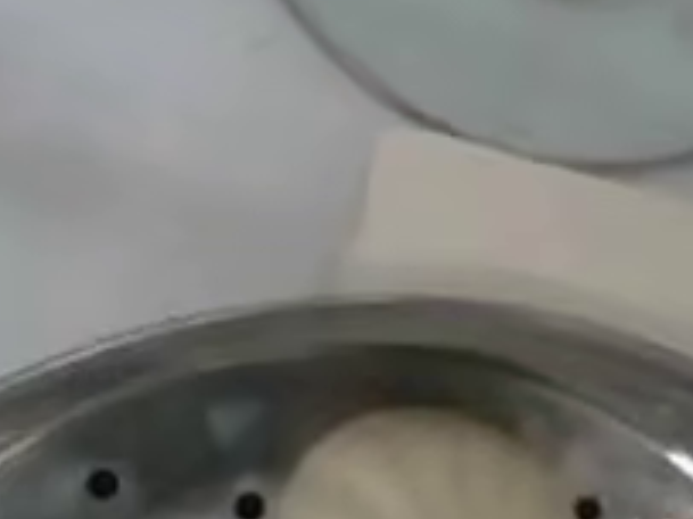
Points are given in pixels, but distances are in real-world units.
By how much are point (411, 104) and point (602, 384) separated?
222 mm

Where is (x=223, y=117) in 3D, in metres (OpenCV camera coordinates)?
(-0.043, -0.050, 0.416)

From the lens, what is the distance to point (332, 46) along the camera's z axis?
1.382 feet

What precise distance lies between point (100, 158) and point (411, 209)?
0.219 m

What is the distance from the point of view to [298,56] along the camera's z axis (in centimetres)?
42.2

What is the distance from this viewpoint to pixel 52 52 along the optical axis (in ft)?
1.363

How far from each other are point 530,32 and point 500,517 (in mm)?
235

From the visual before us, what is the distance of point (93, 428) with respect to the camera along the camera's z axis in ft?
0.845

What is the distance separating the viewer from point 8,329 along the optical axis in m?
0.399

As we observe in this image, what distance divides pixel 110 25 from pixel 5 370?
0.128 metres

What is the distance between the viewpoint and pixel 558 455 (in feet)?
0.803

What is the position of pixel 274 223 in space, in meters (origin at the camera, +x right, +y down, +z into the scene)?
(-0.025, -0.012, 0.410)

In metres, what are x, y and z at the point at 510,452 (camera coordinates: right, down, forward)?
(0.036, 0.043, 0.244)

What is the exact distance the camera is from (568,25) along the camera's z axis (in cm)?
42.7

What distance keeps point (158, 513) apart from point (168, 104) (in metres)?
0.193

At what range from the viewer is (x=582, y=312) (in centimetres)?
21.6

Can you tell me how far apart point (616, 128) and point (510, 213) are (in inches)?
8.65

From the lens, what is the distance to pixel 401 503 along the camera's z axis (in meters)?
0.239
